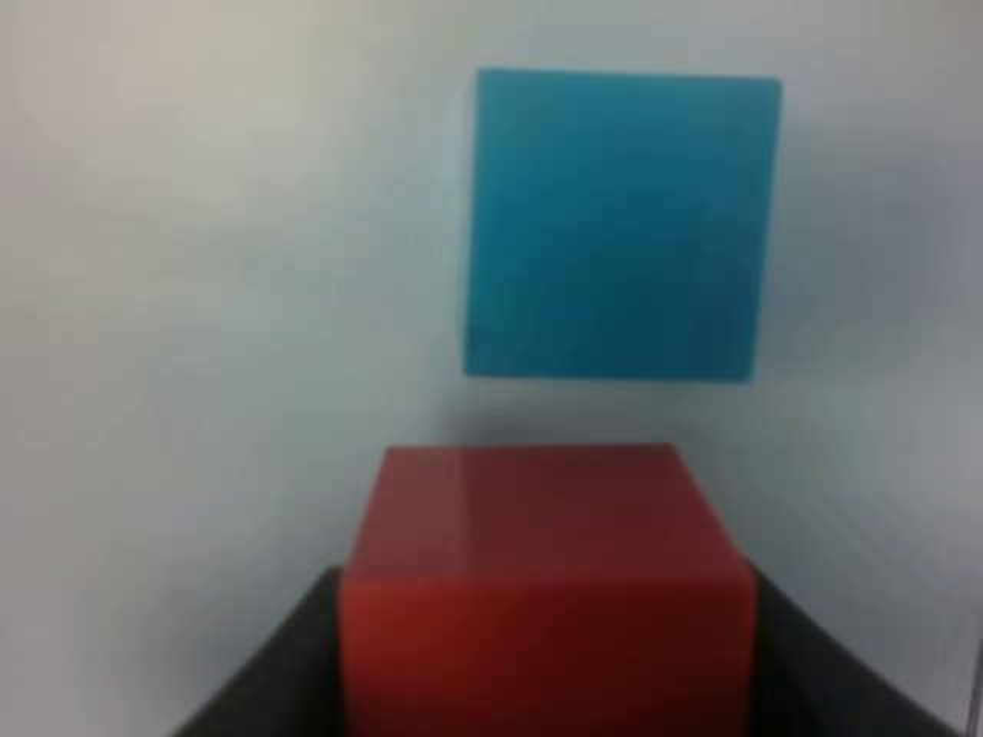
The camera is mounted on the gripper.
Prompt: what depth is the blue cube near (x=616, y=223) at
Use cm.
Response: 12.6 cm.

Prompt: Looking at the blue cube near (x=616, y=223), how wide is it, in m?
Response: 0.041 m.

